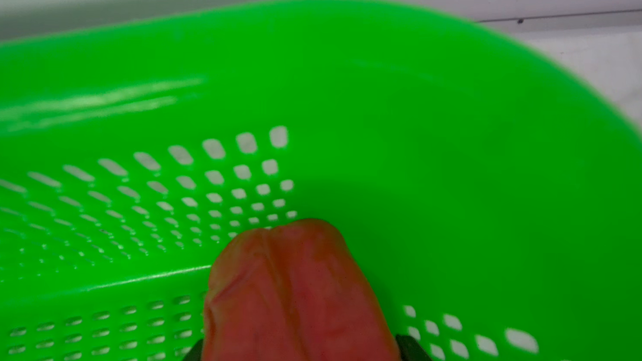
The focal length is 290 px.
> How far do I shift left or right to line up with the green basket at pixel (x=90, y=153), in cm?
4.4 left
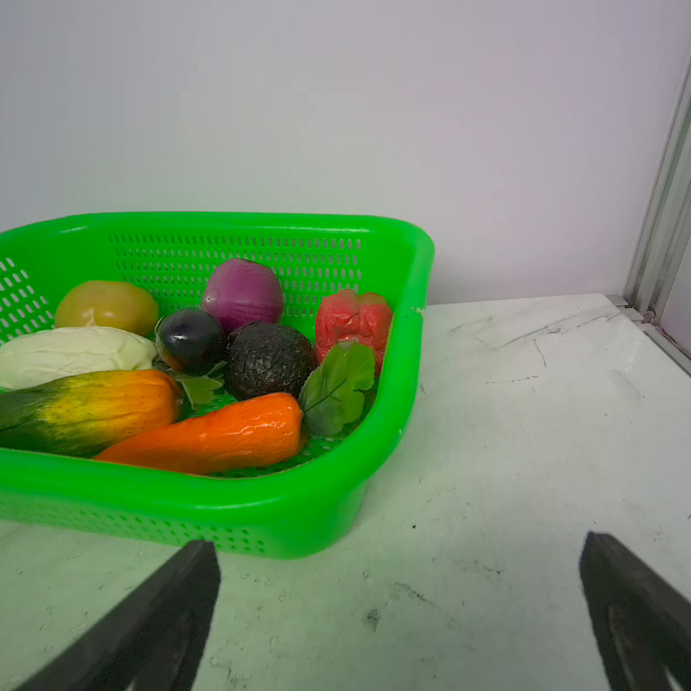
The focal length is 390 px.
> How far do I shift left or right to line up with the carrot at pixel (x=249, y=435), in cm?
8.2 left
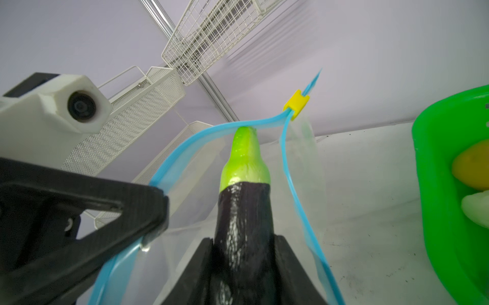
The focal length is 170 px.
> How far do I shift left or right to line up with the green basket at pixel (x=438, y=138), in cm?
26.8 right
